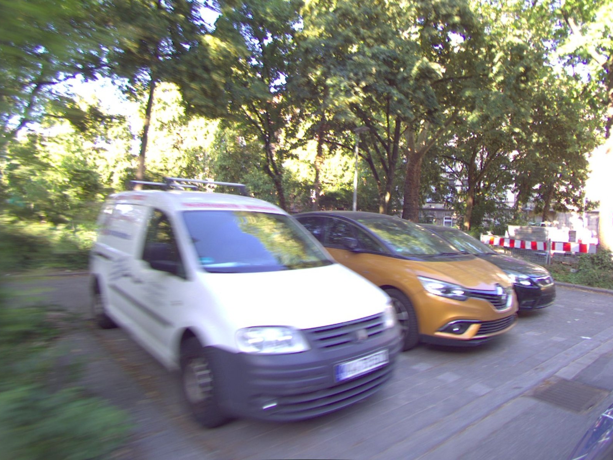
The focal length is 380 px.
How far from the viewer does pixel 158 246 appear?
10.4ft

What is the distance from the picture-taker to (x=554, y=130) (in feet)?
65.5

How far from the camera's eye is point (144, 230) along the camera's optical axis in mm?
3967

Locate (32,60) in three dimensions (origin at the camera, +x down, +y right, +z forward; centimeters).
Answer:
(-83, -140, 194)

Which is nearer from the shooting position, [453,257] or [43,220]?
[453,257]

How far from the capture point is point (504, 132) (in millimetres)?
17447

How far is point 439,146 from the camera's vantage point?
77.5 ft

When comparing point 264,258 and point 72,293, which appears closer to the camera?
point 264,258

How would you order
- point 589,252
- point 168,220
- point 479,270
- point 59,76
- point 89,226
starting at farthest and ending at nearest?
point 589,252 → point 479,270 → point 168,220 → point 59,76 → point 89,226

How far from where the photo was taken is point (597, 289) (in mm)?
8941

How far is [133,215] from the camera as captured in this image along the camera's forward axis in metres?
4.33

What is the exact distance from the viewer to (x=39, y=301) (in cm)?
604

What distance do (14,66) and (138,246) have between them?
7.30ft

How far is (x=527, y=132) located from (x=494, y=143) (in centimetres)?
164

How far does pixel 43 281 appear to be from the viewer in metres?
7.63

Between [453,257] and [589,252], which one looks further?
[589,252]

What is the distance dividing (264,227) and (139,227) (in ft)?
4.98

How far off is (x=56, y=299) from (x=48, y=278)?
2.25m

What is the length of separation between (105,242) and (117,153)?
144ft

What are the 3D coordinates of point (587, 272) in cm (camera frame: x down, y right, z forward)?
(104, 716, 967)

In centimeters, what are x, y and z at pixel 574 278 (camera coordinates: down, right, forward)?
(119, 681, 965)

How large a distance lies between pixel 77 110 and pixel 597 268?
11457 mm

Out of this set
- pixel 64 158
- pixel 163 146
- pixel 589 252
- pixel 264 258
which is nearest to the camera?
pixel 264 258
